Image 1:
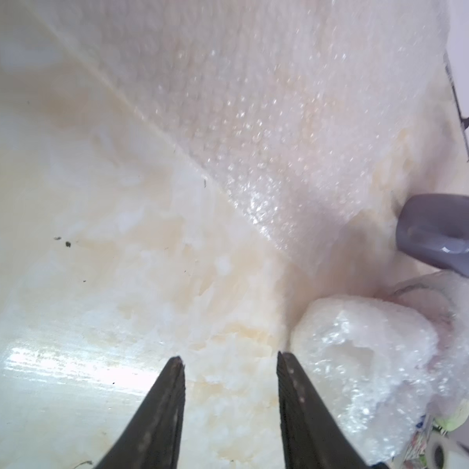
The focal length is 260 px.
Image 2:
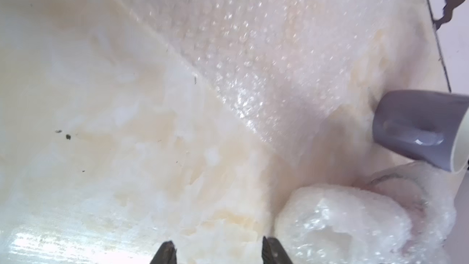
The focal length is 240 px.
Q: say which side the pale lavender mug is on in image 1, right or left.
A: Right
